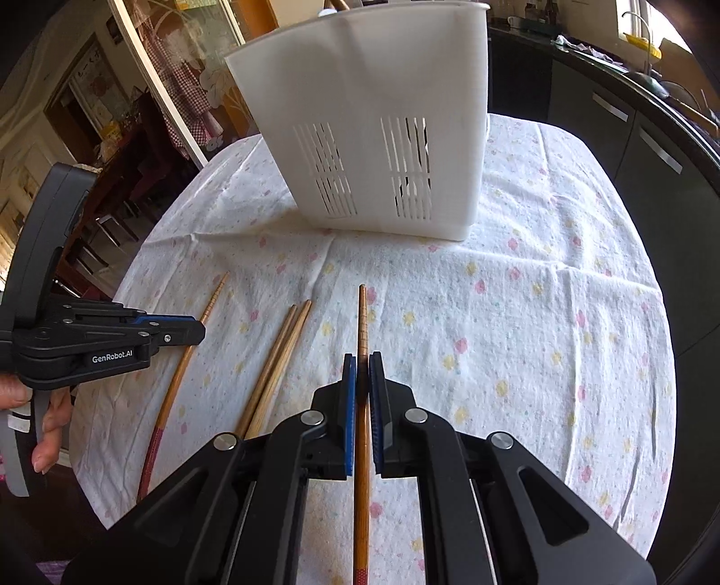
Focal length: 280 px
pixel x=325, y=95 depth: 11.5 cm
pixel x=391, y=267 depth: 18.7 cm
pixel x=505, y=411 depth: 12.5 cm
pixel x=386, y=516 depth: 11.0 cm
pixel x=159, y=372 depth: 18.9 cm
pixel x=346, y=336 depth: 17.0 cm
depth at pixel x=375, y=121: 12.4 cm
